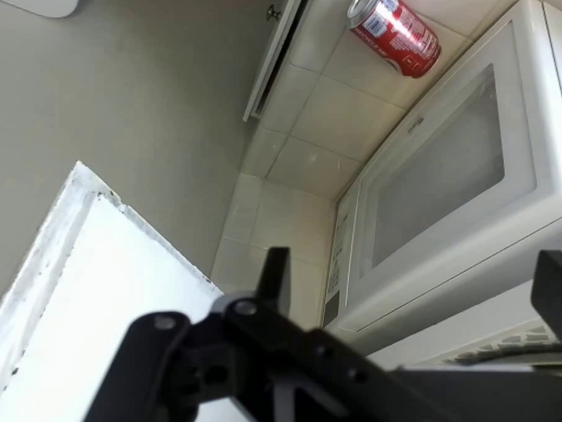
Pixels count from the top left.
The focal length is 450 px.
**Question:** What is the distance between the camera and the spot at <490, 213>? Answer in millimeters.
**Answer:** About 427 mm

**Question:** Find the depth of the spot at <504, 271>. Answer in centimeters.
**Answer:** About 46.1 cm

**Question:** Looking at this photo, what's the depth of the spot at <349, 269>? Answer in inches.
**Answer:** About 29.3 in

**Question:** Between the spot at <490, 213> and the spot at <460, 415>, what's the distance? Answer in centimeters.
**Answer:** About 39.4 cm

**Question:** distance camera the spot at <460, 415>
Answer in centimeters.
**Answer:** About 7.5 cm

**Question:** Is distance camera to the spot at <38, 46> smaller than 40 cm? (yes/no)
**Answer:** No

